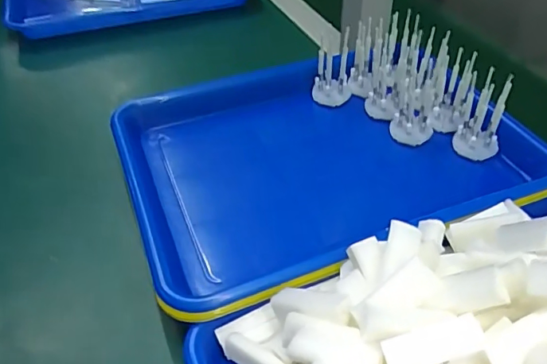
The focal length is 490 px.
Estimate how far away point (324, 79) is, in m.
0.465
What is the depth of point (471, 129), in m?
0.404
